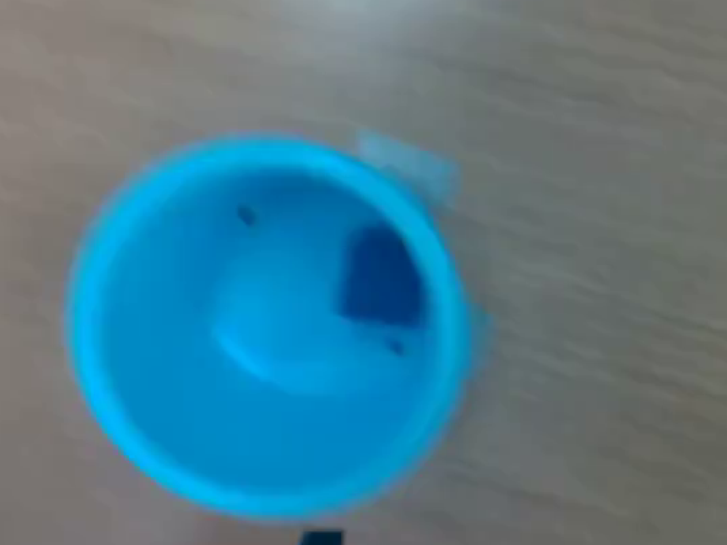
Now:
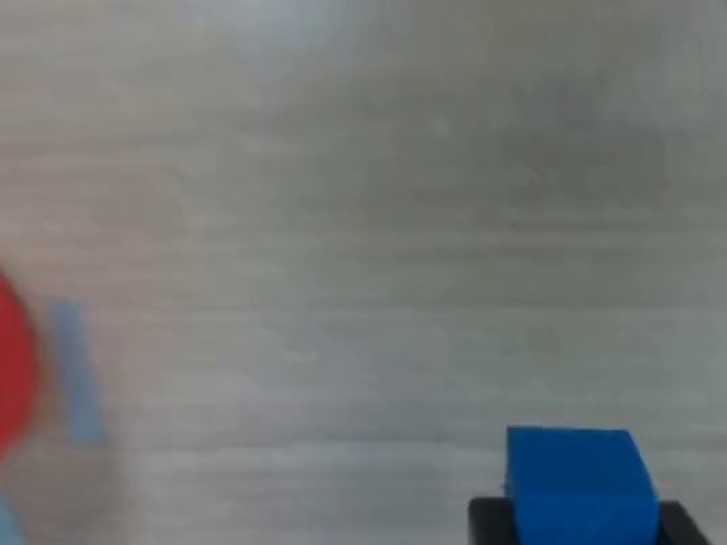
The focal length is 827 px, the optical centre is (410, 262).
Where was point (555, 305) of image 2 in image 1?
out of view
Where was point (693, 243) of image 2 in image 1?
out of view
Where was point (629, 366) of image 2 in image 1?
out of view
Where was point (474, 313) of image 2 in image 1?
out of view
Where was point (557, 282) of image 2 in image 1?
out of view
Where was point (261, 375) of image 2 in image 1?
out of view
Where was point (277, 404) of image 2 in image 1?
out of view
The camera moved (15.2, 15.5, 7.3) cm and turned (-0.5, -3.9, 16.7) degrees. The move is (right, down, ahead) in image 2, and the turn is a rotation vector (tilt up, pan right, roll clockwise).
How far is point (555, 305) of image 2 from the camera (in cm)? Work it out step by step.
Match in image 1: out of view, so can't triangulate
Depth ≈ 22.3 cm
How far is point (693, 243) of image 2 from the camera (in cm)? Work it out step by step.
Match in image 1: out of view, so can't triangulate
Depth ≈ 21.5 cm
